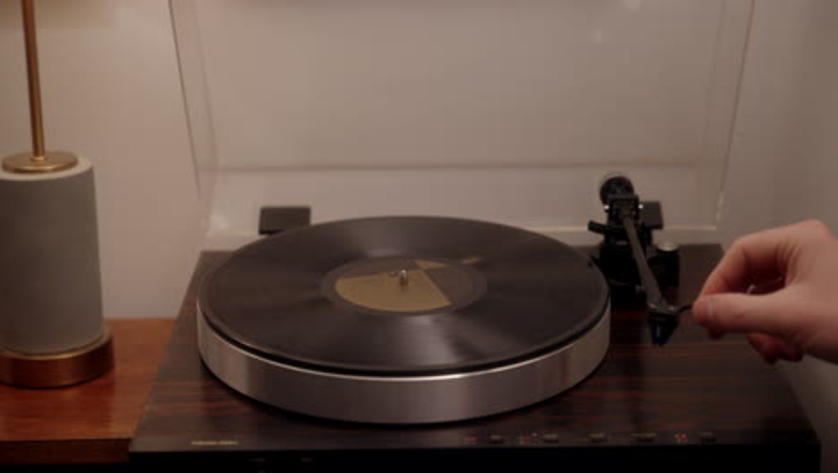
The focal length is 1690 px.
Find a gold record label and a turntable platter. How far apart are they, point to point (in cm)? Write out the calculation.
Gold record label: at (405, 283), depth: about 124.6 cm
Turntable platter: at (403, 318), depth: about 117.8 cm
Difference across the image: about 2.2 cm
Depth difference = 124.6 - 117.8 = 6.8 cm
Straight-line distance = sqrt(difference across the image^2 + depth difference^2) = sqrt(2.2^2 + 6.8^2) = 7.1 cm
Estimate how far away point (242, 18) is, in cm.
135.3
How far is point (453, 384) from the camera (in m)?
1.108
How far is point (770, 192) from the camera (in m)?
1.505
